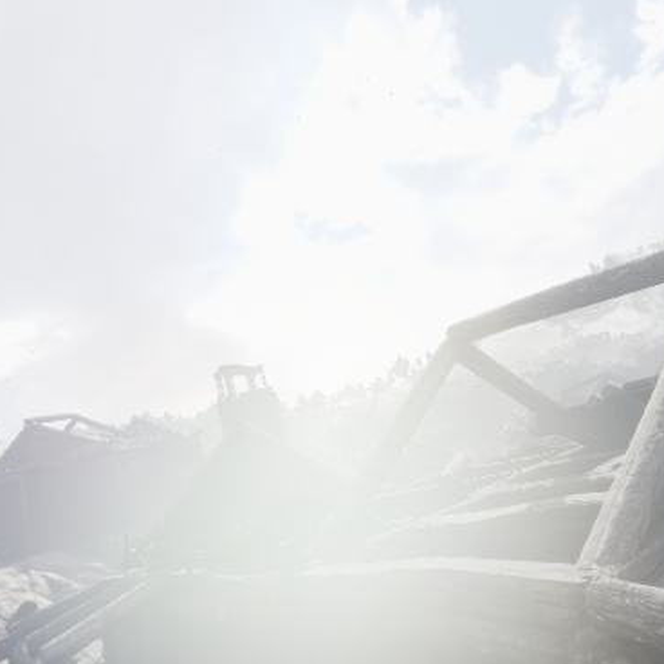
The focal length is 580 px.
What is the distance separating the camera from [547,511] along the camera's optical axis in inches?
273

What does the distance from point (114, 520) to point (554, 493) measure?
106 feet

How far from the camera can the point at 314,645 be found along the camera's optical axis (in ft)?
23.6

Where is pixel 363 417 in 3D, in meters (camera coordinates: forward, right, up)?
(75.31, 4.22, -11.83)

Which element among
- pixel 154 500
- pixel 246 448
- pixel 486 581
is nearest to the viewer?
pixel 486 581

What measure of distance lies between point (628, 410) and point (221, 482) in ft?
37.7

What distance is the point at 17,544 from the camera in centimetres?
3530

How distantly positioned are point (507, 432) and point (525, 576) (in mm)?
22860

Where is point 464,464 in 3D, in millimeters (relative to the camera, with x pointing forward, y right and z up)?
(15649, 3686, -3776)

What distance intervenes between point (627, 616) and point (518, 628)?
1072mm

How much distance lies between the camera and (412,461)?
31257 millimetres

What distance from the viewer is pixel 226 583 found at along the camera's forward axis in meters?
9.02

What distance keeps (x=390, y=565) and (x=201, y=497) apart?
465 inches

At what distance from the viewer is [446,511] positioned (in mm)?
9409

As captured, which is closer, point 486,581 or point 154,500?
point 486,581

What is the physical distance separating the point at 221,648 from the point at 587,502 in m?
6.57

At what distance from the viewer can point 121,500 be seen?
3509 centimetres

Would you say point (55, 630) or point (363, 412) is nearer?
point (55, 630)

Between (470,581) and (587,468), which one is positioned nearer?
(470,581)

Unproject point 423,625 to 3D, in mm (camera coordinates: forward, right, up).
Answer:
(5494, 917, -2967)

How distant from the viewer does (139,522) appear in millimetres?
32961

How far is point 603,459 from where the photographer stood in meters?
10.6

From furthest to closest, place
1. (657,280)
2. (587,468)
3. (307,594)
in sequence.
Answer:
(587,468) → (657,280) → (307,594)
